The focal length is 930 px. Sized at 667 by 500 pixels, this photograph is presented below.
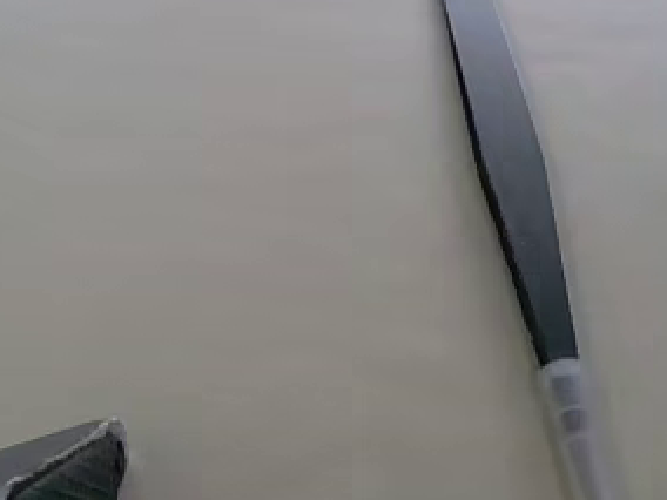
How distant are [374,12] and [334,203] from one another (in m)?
0.045

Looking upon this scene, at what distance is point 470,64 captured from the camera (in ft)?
0.482

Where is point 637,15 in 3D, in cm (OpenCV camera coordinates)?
(5.2, -4.0, 16.1)

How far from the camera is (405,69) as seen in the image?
0.490ft

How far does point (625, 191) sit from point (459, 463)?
5.1cm

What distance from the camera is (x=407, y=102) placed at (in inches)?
5.67

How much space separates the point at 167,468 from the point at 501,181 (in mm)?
59

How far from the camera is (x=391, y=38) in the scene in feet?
0.508

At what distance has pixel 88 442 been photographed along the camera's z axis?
0.084 m

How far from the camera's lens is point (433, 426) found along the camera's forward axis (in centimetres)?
10.6

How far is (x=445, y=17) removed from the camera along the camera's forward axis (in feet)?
0.524

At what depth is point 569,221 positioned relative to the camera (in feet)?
0.415

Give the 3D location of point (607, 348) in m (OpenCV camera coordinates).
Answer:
(0.033, 0.012, 0.112)

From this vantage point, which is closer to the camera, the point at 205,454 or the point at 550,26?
the point at 205,454

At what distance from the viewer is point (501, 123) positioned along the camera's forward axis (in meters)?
0.137

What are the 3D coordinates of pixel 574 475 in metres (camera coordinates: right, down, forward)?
(0.027, 0.025, 0.100)

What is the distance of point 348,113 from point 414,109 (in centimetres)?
1.0

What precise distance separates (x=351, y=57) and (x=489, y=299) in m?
0.052

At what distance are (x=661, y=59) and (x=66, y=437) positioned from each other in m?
0.114

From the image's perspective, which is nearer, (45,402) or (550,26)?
(45,402)
